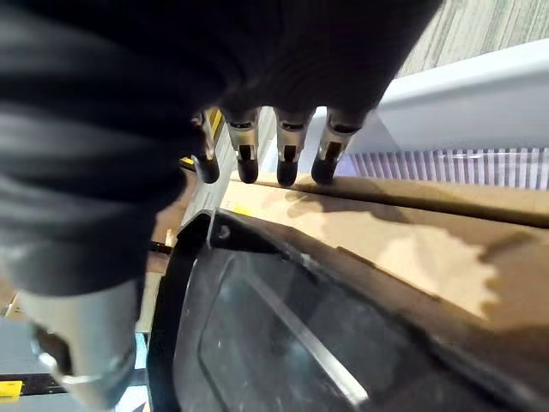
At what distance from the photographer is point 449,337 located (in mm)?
72

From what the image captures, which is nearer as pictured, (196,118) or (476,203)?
(196,118)

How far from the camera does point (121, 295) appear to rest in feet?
0.21

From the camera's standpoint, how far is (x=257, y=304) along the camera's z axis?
6.37 inches

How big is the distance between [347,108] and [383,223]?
0.163ft

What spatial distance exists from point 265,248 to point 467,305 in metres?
0.09

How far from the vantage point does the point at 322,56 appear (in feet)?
0.21

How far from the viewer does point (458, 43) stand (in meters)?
0.62

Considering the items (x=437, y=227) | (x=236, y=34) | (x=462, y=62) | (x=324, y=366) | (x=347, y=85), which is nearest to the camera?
(x=236, y=34)

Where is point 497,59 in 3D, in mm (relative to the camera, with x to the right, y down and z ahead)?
(127, -86, 146)

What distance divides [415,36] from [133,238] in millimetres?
80

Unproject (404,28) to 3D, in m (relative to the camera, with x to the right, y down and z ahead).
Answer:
(0.031, -0.042, 0.060)

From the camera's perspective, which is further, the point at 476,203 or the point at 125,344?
the point at 476,203

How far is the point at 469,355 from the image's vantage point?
6.7 cm

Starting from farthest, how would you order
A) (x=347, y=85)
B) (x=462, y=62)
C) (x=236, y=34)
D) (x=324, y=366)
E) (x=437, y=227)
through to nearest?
(x=462, y=62)
(x=324, y=366)
(x=437, y=227)
(x=347, y=85)
(x=236, y=34)

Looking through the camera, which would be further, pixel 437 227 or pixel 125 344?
pixel 437 227

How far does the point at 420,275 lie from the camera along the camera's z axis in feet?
0.31

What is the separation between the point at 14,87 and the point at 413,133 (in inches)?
9.41

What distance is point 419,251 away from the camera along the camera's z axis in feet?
0.32

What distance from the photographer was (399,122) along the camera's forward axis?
216mm

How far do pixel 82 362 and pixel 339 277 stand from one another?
0.08m

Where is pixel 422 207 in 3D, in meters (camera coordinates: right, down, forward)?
(0.062, -0.004, 0.105)

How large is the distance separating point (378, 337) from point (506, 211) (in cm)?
6.1
